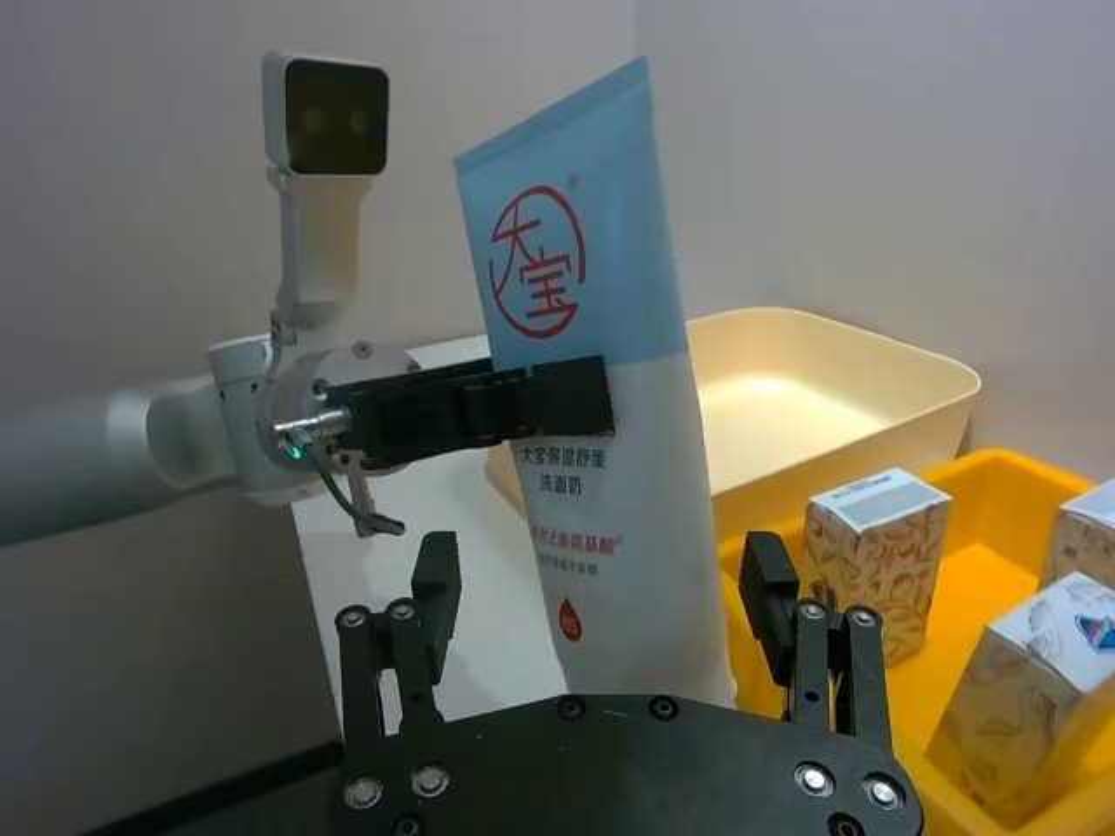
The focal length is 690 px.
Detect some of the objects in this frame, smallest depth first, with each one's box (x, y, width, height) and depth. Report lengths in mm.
1. small patterned box: [927, 573, 188, 254]; 239 mm
2. small patterned box: [805, 469, 146, 196]; 317 mm
3. yellow plastic bin: [721, 449, 394, 387]; 426 mm
4. cream plastic bin: [488, 308, 493, 232]; 659 mm

